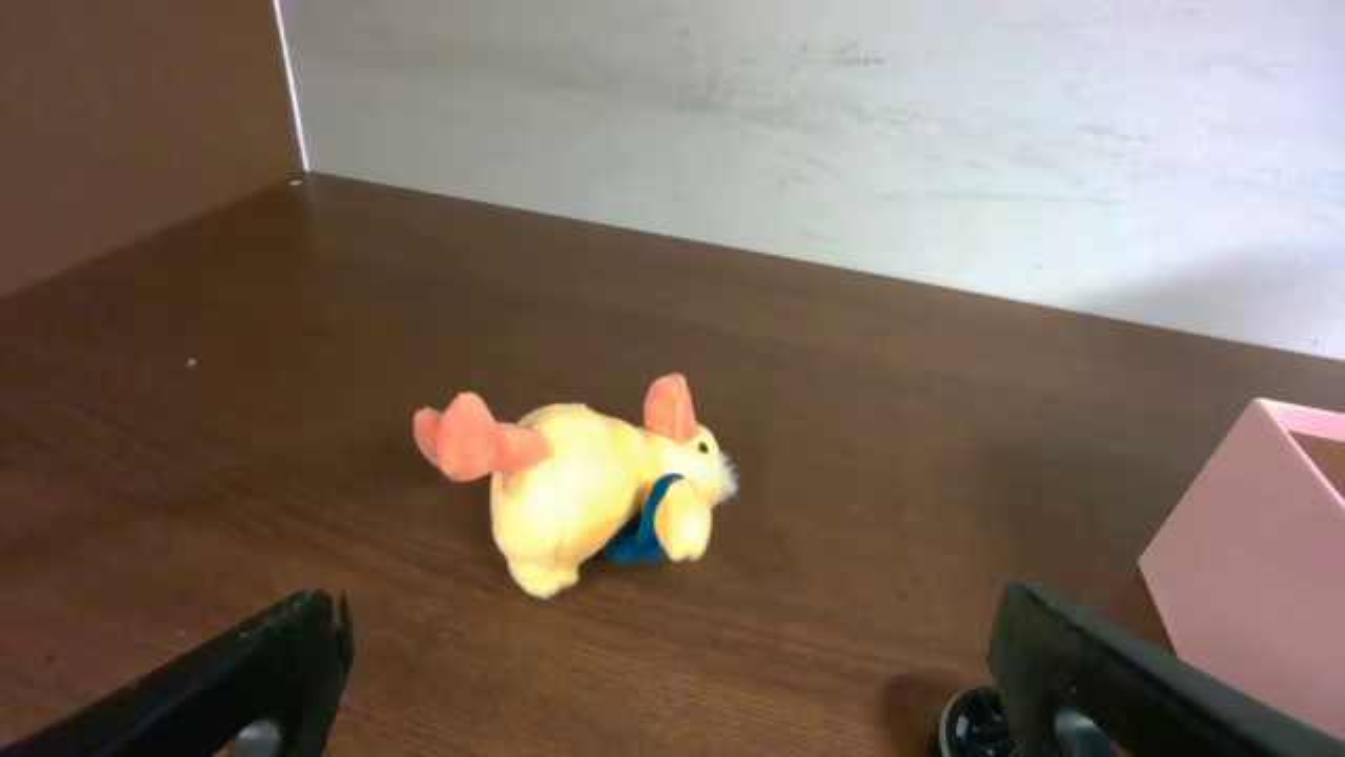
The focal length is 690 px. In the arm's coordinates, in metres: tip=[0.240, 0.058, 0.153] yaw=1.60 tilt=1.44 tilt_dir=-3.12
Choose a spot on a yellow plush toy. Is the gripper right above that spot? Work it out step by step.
Yellow plush toy: at (604, 484)
Spot straight below the gripper: below the image
Offset right in the image ≈ -0.019 m
Offset up in the image ≈ 0.147 m
Image right, in the arm's axes = (cos(yaw), sin(yaw)) = (cos(1.60), sin(1.60)) = (-0.029, 1.000)
Image up, in the arm's axes = (-sin(yaw), cos(yaw)) = (-1.000, -0.029)
Move = offset right · image right + offset up · image up = -0.019 · (-0.029, 1.000) + 0.147 · (-1.000, -0.029) = (-0.146, -0.023) m
Goal = tip + move = (0.240, 0.058) + (-0.146, -0.023) = (0.094, 0.035) m
Length of the move = √((-0.146)² + (-0.023)²) = 0.148 m
Lined up (within 0.02 m)? 0.148 ≥ 0.02, so no
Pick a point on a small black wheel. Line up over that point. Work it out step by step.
Small black wheel: at (969, 724)
Spot straight below the gripper: below the image
Offset right in the image ≈ 0.117 m
Offset up in the image ≈ 0.070 m
Image right, in the arm's axes = (cos(yaw), sin(yaw)) = (cos(1.60), sin(1.60)) = (-0.029, 1.000)
Image up, in the arm's axes = (-sin(yaw), cos(yaw)) = (-1.000, -0.029)
Move = offset right · image right + offset up · image up = 0.117 · (-0.029, 1.000) + 0.070 · (-1.000, -0.029) = (-0.073, 0.115) m
Goal = tip + move = (0.240, 0.058) + (-0.073, 0.115) = (0.167, 0.173) m
Length of the move = √((-0.073)² + 0.115²) = 0.136 m
Already lined up (within 0.02 m)? 0.136 ≥ 0.02, so no
